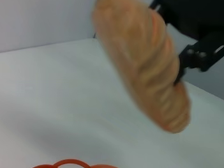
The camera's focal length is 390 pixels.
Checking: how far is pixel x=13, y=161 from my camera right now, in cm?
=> 38 centimeters
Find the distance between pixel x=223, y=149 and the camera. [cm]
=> 57 centimeters
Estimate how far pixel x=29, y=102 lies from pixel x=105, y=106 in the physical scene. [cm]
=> 11 centimeters
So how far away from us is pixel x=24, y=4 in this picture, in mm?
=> 609 millimeters
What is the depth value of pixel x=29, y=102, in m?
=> 0.50 meters
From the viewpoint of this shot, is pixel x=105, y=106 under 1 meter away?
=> Yes
